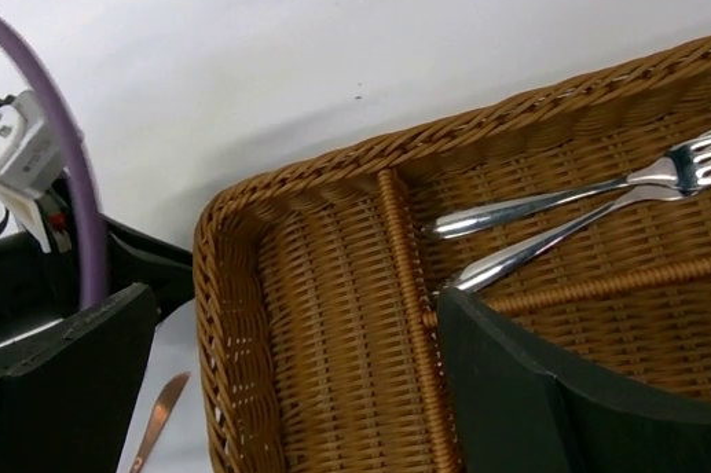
Q1. Which way should the camera turn, right or left, for the silver fork at pixel (674, 171) to still be visible after whatever is at the centre of the current view has left the frame?
A1. right

Q2. With pixel columns counted from the left edge, is the centre column minus the silver fork at pixel (674, 171)'s column negative or positive?
A2. negative

